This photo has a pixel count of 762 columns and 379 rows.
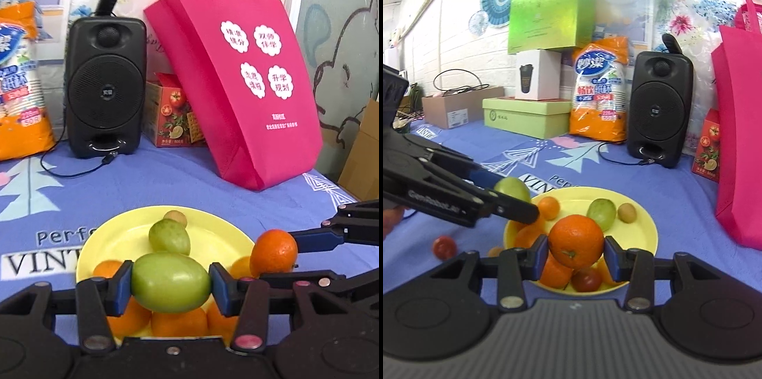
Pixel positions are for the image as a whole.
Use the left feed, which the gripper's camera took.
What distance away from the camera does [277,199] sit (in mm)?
403

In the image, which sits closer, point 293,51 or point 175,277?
point 175,277

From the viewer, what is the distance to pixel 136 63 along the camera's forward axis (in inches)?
14.15

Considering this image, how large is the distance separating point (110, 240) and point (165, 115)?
0.865 feet

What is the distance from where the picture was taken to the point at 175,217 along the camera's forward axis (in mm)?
286

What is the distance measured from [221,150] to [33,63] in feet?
1.135

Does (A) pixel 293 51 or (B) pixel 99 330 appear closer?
(B) pixel 99 330

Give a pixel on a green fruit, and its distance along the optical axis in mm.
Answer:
(171, 282), 128 mm

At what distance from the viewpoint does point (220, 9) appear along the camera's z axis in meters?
0.415

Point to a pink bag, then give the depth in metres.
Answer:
[239, 87], 0.393 metres

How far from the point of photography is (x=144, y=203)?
326 millimetres

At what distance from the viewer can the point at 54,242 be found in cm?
24.0

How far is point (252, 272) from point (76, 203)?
9.01 inches

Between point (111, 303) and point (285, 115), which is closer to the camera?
point (111, 303)

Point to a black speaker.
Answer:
(105, 87)

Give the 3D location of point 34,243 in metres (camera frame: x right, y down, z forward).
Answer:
(-0.162, 0.055, 0.231)

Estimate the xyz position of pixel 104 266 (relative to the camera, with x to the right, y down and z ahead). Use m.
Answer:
(-0.070, 0.064, 0.200)

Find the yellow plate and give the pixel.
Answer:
(218, 232)

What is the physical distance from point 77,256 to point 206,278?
15.5 centimetres

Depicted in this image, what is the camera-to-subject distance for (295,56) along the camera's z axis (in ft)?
1.621

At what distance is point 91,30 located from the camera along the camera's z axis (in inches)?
12.11

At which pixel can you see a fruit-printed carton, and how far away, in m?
(176, 115), 0.448 m
